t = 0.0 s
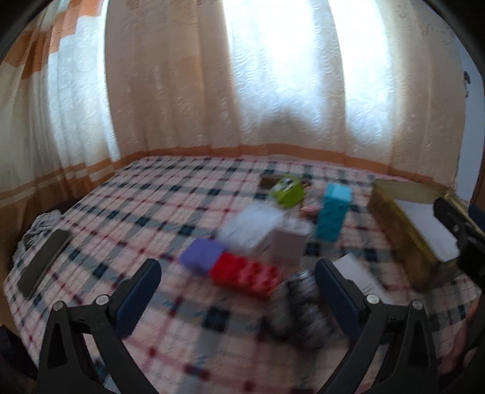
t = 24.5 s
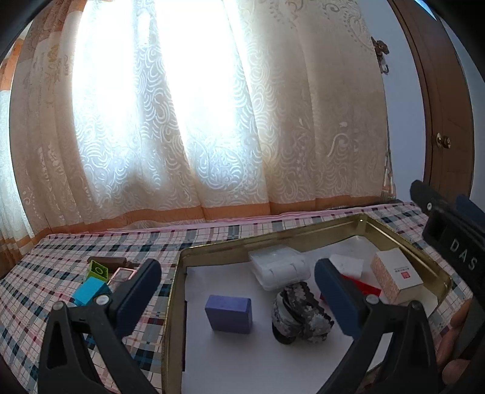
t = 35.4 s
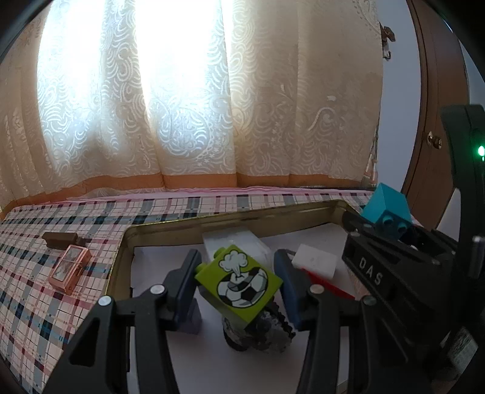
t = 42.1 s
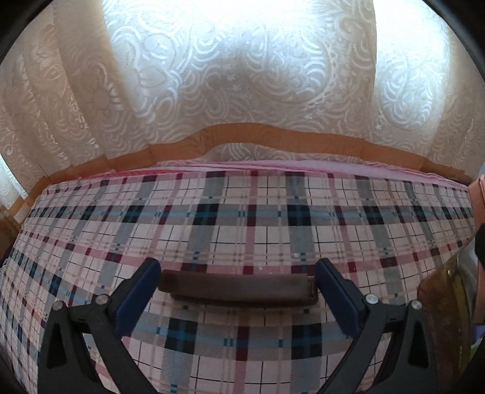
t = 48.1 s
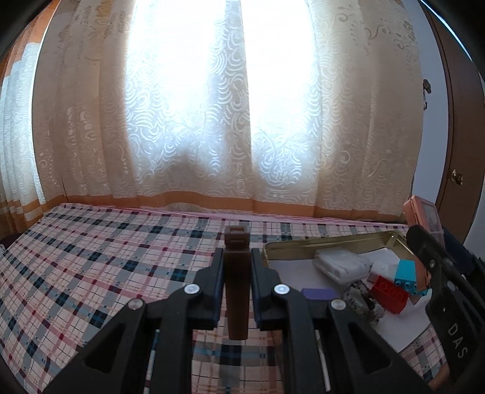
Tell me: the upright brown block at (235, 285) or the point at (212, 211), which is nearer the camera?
Of the upright brown block at (235, 285) and the point at (212, 211), the shallower in depth is the upright brown block at (235, 285).
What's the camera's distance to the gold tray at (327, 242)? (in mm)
The camera's distance to the gold tray at (327, 242) comes out to 257 millimetres.
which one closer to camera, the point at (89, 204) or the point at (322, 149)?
Of the point at (89, 204) and the point at (322, 149), the shallower in depth is the point at (322, 149).
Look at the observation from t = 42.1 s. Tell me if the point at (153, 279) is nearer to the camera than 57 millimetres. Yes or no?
No
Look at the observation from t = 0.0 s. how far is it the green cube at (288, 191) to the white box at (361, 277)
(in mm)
In the real scene, the green cube at (288, 191) and the white box at (361, 277) are separated by 158 millimetres, point to point.
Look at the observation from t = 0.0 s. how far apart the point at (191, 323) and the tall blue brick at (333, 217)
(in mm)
The Euclidean distance from the point at (191, 323) to the tall blue brick at (333, 217) measures 186 millimetres.
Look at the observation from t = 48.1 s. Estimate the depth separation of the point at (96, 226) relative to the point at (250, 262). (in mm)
The distance from the camera to the point at (96, 226) exceeds that to the point at (250, 262) by 227 millimetres.
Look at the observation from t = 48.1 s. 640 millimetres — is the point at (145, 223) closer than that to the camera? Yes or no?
Yes
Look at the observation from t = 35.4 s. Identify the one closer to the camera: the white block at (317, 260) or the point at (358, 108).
The nearer to the camera, of the white block at (317, 260) and the point at (358, 108), is the white block at (317, 260).
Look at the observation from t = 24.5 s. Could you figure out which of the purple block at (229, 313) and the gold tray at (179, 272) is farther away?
Depth comparison of the purple block at (229, 313) and the gold tray at (179, 272): the farther is the gold tray.
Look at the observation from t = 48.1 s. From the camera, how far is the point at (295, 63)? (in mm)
The camera sees the point at (295, 63) at a depth of 252 millimetres.
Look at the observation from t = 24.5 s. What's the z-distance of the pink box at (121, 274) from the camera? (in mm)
The camera is separated from the pink box at (121, 274) by 229 millimetres.
